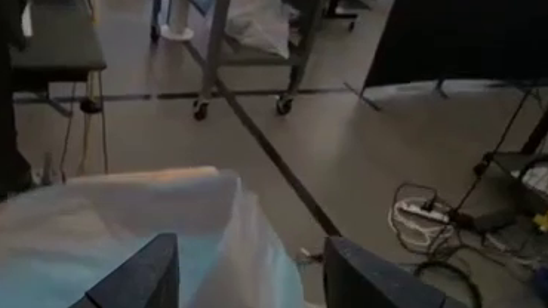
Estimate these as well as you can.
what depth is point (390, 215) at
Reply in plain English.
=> 7.8 ft from the camera.
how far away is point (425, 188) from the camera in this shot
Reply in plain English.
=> It's 8.7 ft away.
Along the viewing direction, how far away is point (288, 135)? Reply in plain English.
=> About 9.3 ft.
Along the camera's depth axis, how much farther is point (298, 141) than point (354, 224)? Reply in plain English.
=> By about 1.8 ft.
